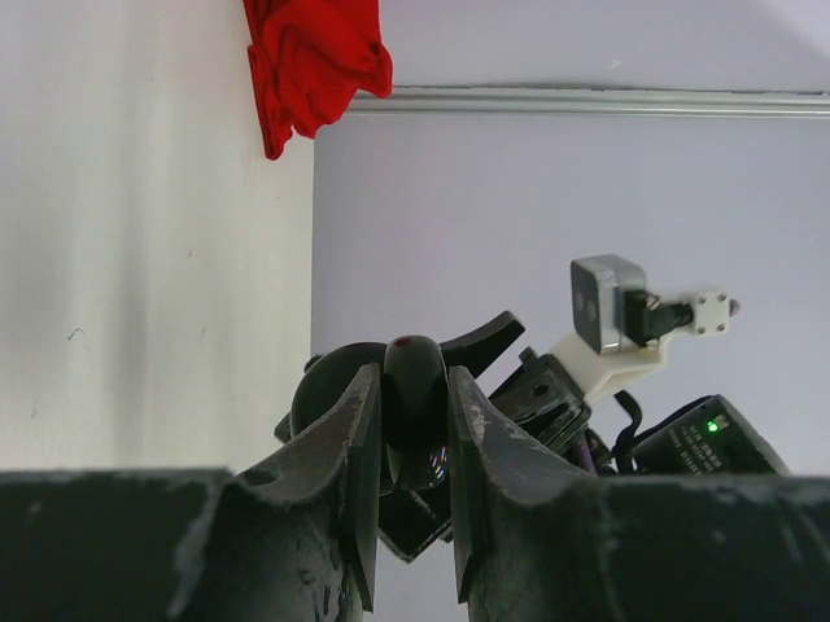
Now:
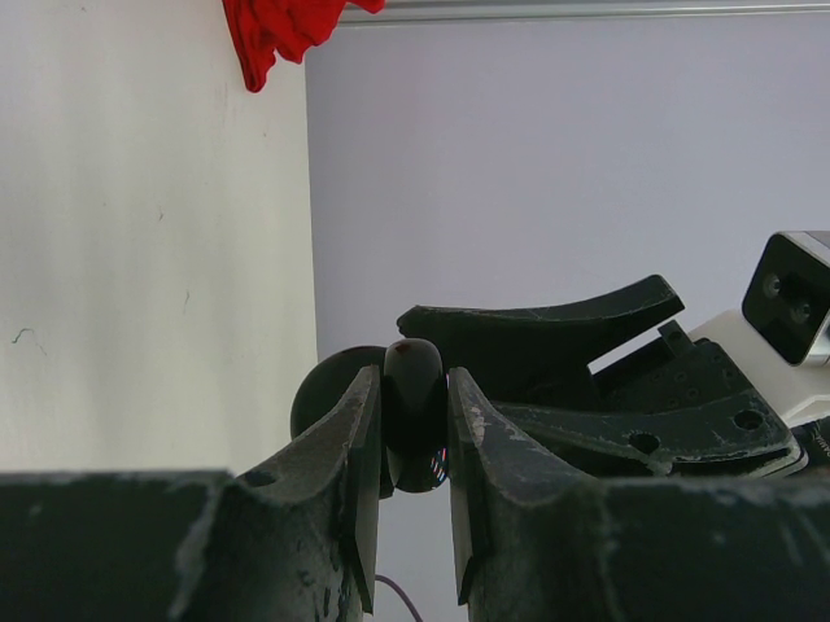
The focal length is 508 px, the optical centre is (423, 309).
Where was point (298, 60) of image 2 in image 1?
[312, 135]
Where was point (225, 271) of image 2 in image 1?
[236, 313]
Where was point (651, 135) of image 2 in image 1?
[627, 214]
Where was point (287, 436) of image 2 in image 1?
hidden
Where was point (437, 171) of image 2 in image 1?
[432, 241]
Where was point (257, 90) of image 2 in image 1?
[275, 158]
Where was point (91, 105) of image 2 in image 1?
[147, 154]
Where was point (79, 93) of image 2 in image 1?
[140, 144]
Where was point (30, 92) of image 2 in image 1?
[106, 139]
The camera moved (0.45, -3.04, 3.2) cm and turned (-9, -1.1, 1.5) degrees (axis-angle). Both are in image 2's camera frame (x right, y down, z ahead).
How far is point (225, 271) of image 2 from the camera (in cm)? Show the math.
Match in image 1: (236, 313)
Lens distortion: small
Without the rotation = (236, 313) rotated by (9, 1.1, -1.5) degrees = (244, 238)
Disparity in y = 238 - 271 = -33 px
Pixels from centre = 238 - 309 = -71 px
Depth = (focal length · move down - pixels from centre · move ahead) / disparity = (508 · (-3.04) - (-71) · 3.2) / (-33) = (-1544.32 - (-227.2)) / (-33) = -1317.12 / (-33) = 39.9 cm
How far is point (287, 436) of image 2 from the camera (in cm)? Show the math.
Match in image 1: hidden, so can't triangulate
Depth ≈ 54.4 cm
